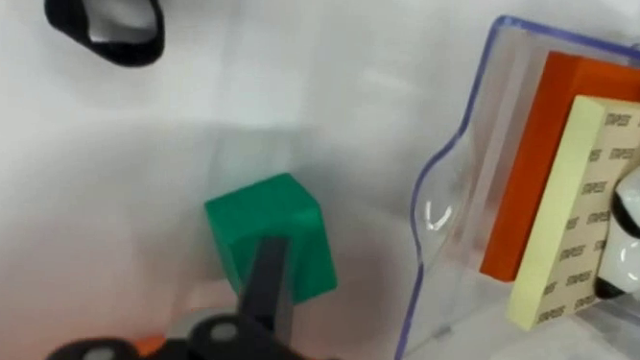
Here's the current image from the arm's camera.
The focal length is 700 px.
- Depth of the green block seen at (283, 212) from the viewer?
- In this image, the depth of the green block seen at (283, 212) is roughly 20.8 cm.
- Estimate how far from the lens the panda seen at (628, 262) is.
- The camera's distance to the panda seen at (628, 262) comes out to 25.0 cm.
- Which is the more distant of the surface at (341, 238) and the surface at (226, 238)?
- Between the surface at (341, 238) and the surface at (226, 238), the greater distance from the camera belongs to the surface at (341, 238).
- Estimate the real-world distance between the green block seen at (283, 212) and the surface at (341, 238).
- The distance of the green block seen at (283, 212) from the surface at (341, 238) is about 4.5 cm.
